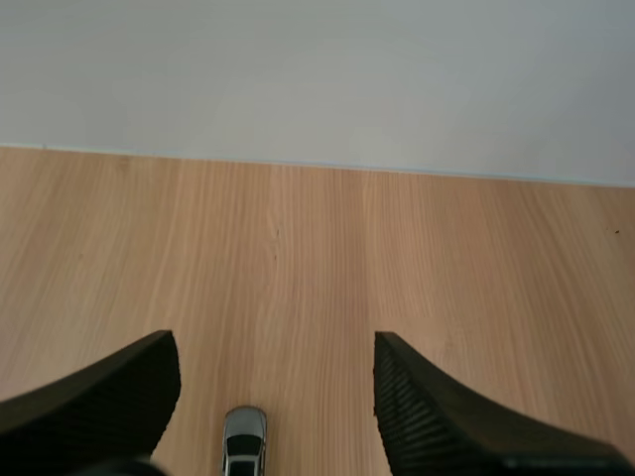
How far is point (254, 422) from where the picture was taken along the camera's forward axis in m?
0.235

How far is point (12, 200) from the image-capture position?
1.023 feet

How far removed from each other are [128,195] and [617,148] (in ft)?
1.394

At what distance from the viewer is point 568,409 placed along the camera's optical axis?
26.9 cm

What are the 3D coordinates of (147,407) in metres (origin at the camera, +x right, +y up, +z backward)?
(-0.044, -0.043, -0.098)

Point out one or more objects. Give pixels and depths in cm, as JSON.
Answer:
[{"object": "small grey toy car", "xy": [243, 440], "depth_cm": 22.7}]

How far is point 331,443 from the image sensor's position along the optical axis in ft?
0.808

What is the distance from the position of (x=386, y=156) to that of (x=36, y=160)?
30.8 cm

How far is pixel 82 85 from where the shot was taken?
0.916 feet

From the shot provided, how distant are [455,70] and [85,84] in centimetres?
26.6

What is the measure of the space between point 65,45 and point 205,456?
281mm

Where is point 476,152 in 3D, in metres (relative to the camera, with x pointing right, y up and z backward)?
(0.139, 0.080, -0.339)

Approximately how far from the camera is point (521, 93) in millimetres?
283

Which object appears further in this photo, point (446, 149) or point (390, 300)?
point (446, 149)

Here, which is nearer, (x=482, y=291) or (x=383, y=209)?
(x=482, y=291)

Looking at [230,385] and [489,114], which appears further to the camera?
[489,114]

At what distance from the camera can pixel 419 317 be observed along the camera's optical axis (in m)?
0.293

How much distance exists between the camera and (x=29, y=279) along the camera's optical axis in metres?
0.281
